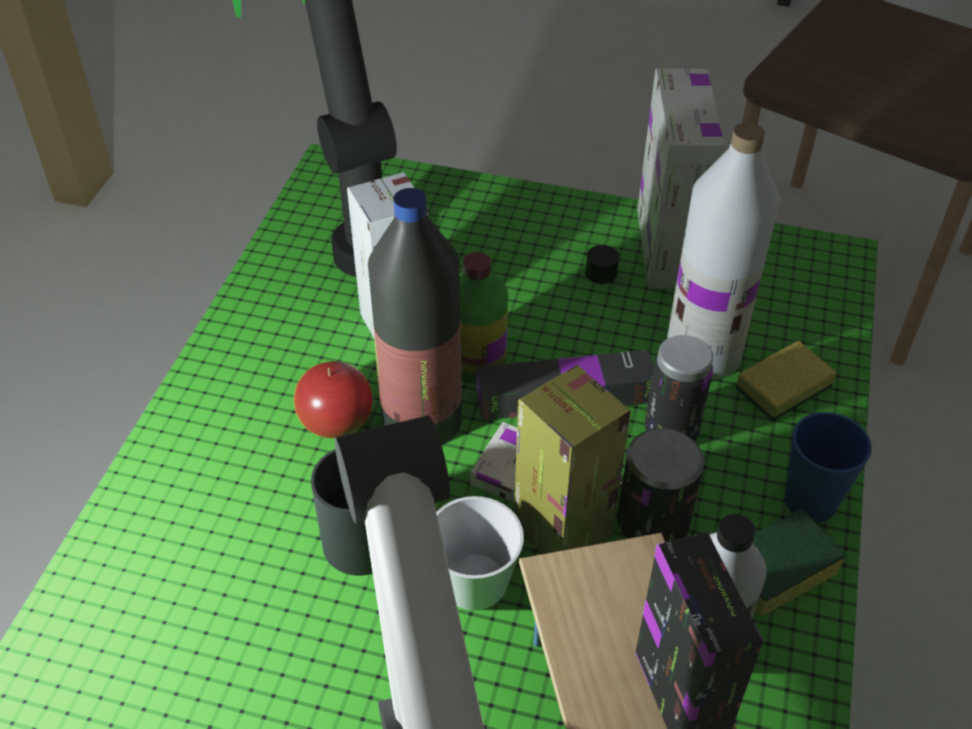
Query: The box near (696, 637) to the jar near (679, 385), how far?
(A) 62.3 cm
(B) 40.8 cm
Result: (B) 40.8 cm
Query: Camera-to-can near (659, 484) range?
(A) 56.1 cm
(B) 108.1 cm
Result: (B) 108.1 cm
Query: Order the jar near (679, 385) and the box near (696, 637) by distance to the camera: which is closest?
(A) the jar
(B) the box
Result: (B) the box
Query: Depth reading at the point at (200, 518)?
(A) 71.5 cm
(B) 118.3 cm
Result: (B) 118.3 cm
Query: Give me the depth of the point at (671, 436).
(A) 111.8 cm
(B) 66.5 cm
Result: (A) 111.8 cm
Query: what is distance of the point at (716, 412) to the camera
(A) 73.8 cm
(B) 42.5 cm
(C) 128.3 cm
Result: (C) 128.3 cm
